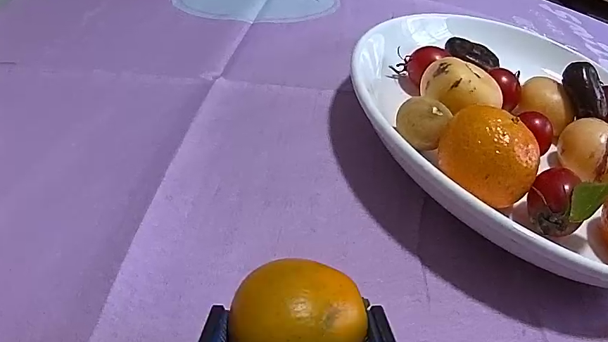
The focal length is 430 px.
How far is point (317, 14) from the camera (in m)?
0.37
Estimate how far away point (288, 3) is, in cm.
38.6
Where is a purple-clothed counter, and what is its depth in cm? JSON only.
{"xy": [128, 151], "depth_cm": 21.3}
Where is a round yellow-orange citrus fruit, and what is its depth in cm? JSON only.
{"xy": [298, 324], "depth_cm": 10.3}
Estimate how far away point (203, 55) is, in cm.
29.4
